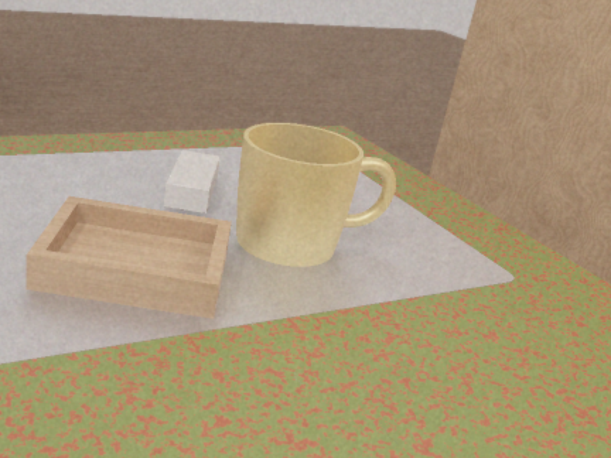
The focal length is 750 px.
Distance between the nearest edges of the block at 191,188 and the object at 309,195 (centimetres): 3
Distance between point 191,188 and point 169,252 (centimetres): 9
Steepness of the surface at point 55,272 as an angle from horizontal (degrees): 90
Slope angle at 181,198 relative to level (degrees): 90
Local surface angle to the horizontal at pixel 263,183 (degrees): 88
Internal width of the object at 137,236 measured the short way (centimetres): 7
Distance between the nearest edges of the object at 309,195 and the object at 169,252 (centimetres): 1
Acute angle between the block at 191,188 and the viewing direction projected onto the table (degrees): 4
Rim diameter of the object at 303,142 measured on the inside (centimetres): 8
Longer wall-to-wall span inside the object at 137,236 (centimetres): 10
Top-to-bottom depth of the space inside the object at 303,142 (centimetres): 7
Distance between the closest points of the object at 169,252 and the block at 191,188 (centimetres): 6
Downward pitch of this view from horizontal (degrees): 24
